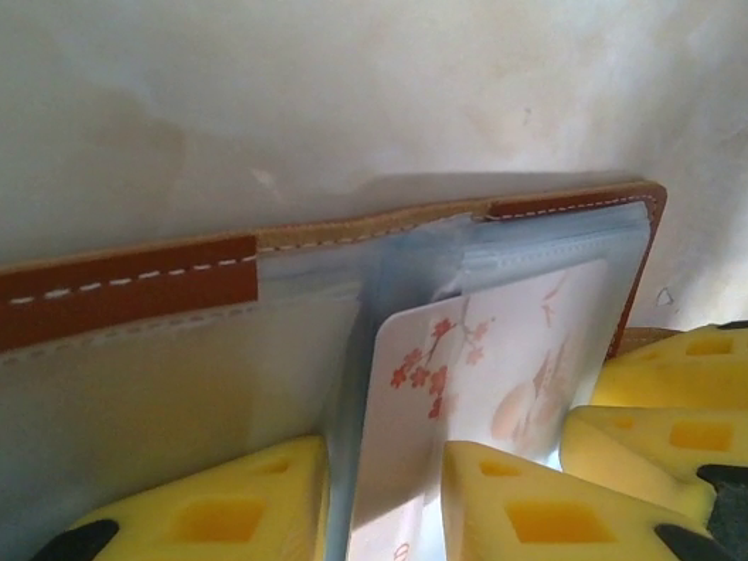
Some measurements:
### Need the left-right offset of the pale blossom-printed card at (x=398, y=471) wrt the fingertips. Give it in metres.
0.002 m to the right

